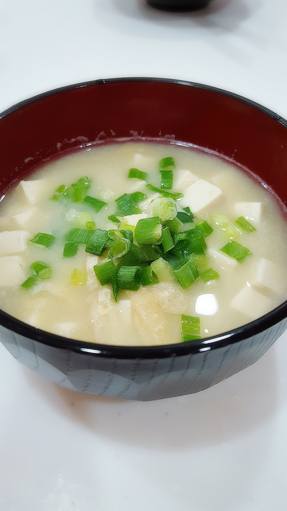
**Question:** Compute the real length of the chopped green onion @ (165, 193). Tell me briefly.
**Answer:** Measured end to end, the chopped green onion @ (165, 193) is approximately 1.4 cm.

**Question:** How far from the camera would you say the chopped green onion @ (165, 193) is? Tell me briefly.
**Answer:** The chopped green onion @ (165, 193) has a depth from the camera of 22.0 cm.

